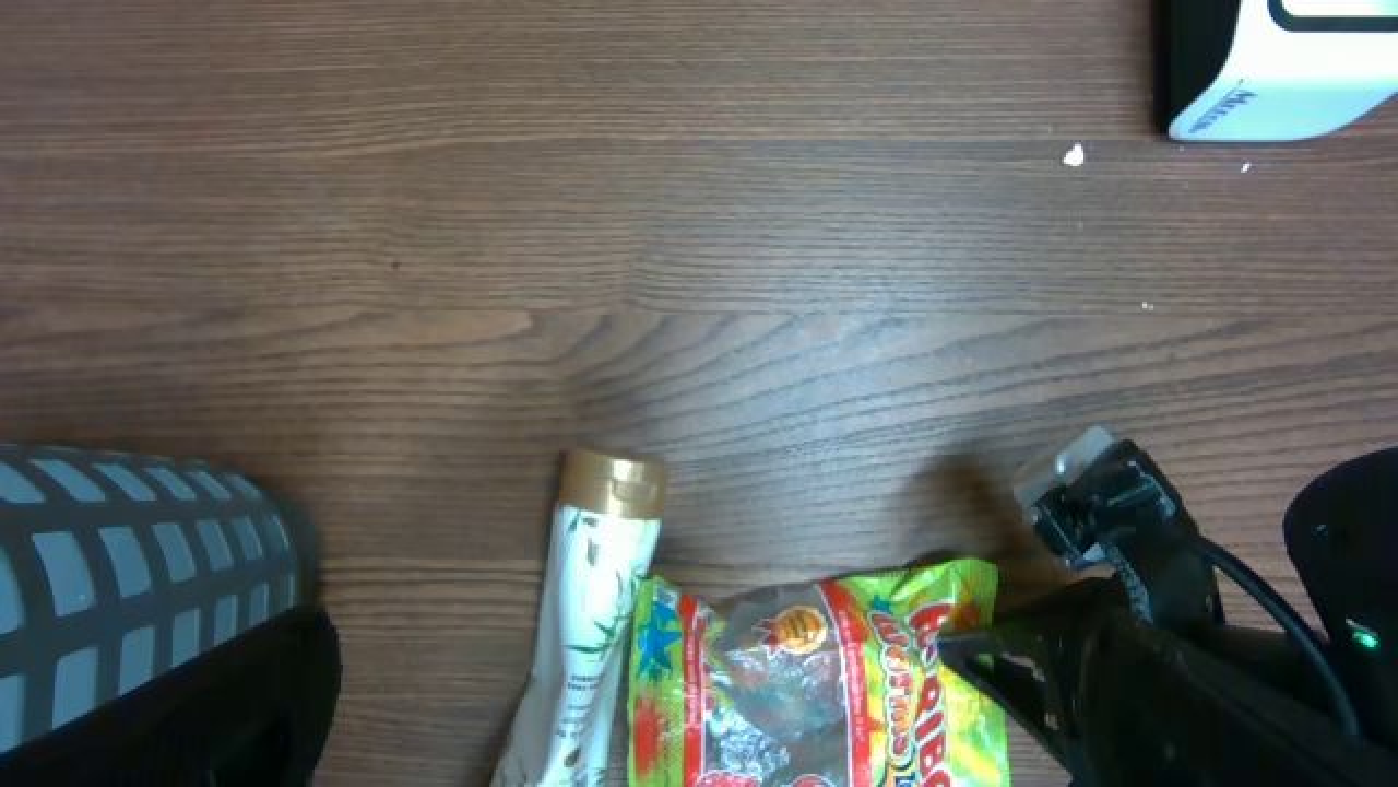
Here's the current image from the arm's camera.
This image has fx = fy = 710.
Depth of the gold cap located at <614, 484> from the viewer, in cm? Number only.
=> 30.2
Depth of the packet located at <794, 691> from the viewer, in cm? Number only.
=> 30.7
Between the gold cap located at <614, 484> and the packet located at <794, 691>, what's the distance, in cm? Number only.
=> 11.9
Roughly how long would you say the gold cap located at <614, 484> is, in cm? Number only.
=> 4.6
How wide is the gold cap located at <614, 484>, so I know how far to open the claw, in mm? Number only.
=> 27
